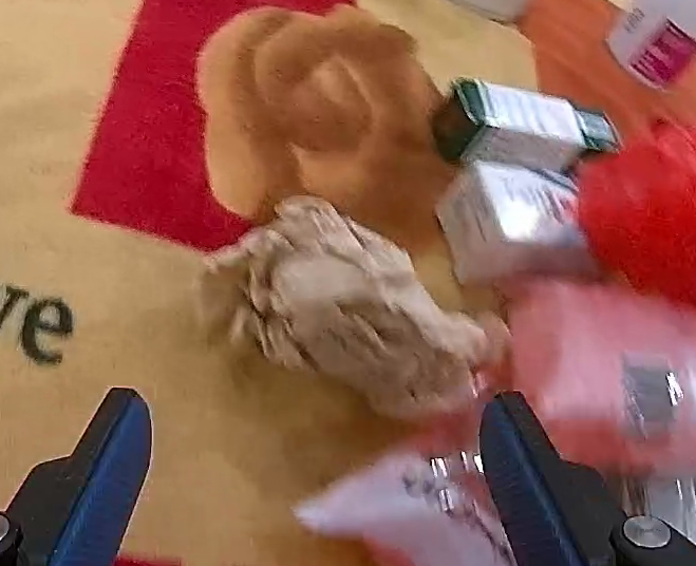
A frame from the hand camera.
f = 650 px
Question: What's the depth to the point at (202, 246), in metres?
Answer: 0.184

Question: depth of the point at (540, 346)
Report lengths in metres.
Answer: 0.172

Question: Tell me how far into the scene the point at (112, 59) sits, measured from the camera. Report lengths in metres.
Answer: 0.202

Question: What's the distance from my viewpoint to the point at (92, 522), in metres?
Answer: 0.086

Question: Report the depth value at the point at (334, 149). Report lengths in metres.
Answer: 0.218

